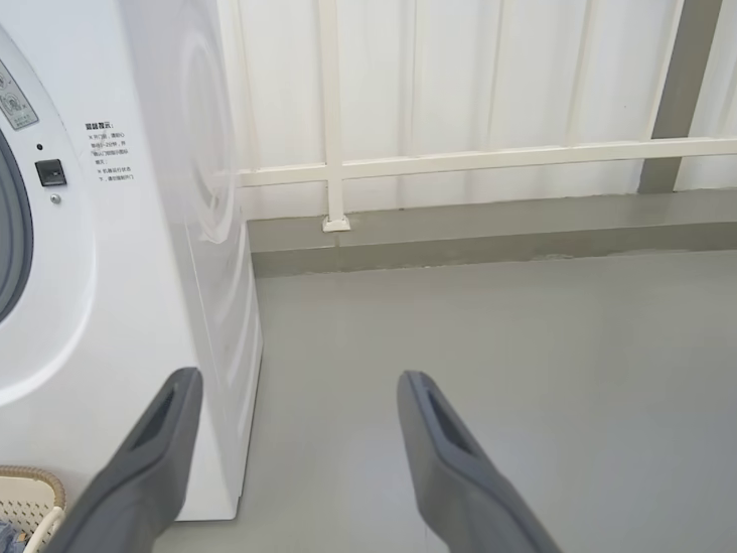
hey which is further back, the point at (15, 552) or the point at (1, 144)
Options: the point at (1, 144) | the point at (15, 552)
the point at (15, 552)
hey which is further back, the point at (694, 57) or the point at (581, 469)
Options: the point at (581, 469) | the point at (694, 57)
the point at (694, 57)
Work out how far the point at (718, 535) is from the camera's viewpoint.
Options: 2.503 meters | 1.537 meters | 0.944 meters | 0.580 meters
0.580 meters
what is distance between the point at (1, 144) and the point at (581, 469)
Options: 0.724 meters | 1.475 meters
0.724 meters
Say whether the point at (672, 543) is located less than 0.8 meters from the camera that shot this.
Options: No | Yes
Yes
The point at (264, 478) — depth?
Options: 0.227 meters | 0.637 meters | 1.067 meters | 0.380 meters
0.637 meters
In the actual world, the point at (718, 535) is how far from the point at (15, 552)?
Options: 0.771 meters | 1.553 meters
0.771 meters
